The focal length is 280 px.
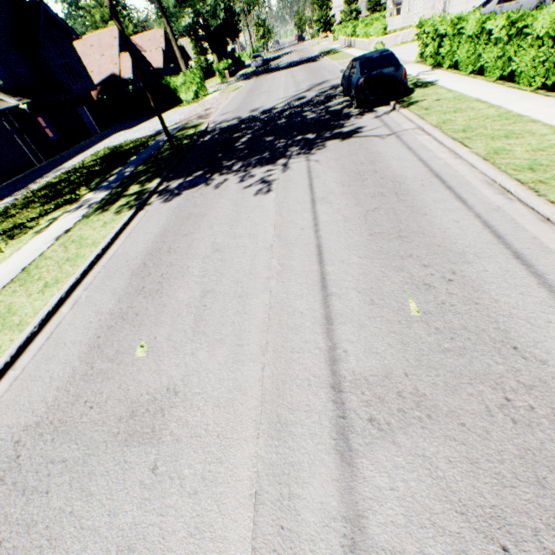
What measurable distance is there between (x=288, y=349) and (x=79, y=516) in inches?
104

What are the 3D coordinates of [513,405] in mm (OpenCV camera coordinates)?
(2199, 1190, 2582)

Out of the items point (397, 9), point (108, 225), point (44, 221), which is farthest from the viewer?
point (397, 9)

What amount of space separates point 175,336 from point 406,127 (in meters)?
9.06

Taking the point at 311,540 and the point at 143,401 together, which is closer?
the point at 311,540

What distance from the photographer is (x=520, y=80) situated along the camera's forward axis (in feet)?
29.5

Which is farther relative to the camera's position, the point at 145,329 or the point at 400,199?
the point at 400,199

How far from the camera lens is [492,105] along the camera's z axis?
8125 mm

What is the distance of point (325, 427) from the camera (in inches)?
110

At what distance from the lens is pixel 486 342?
3074 millimetres

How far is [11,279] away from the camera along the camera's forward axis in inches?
267

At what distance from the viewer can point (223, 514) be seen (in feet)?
8.05

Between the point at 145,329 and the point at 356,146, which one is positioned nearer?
the point at 145,329

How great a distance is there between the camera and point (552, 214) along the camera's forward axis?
4.18 meters

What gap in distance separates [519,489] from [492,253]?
9.85 feet

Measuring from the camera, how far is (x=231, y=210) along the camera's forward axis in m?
7.09

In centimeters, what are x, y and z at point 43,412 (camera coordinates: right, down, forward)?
(-315, 182, 374)

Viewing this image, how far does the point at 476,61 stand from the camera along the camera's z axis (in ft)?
34.5

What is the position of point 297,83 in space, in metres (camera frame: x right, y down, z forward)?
(1.47, -14.65, 20.97)

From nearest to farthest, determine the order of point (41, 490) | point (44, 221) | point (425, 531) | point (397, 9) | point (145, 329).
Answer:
point (425, 531), point (41, 490), point (145, 329), point (44, 221), point (397, 9)

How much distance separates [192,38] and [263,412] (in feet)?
179

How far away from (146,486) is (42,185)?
662 inches

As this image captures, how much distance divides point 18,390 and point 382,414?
202 inches
